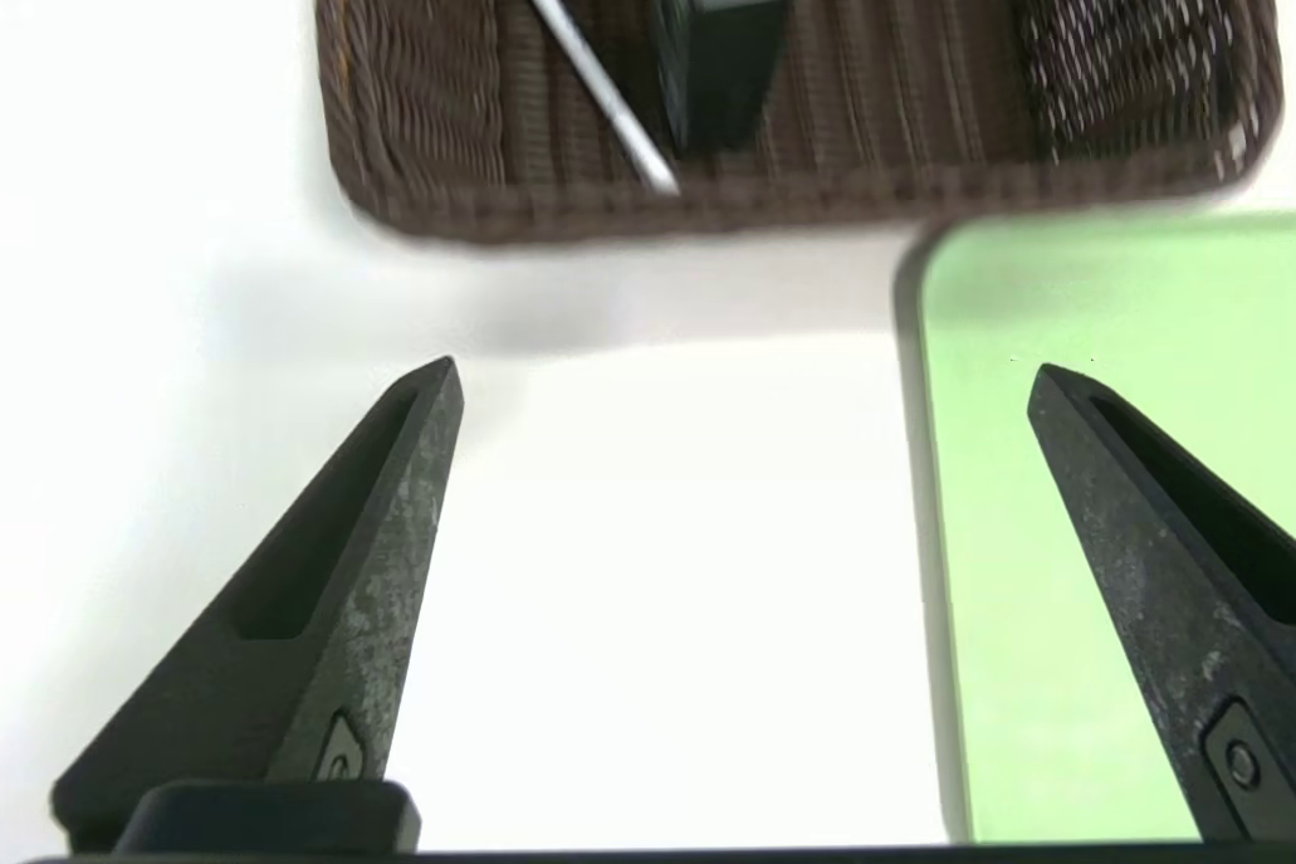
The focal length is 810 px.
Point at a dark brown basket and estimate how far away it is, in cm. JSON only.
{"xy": [763, 199], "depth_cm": 24.8}
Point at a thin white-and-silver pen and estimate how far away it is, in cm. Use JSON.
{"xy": [596, 77], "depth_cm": 35.0}
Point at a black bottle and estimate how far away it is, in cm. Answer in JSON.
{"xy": [719, 48], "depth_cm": 26.3}
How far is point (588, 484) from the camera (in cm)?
32.9
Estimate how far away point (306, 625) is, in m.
0.08
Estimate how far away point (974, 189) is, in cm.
25.0
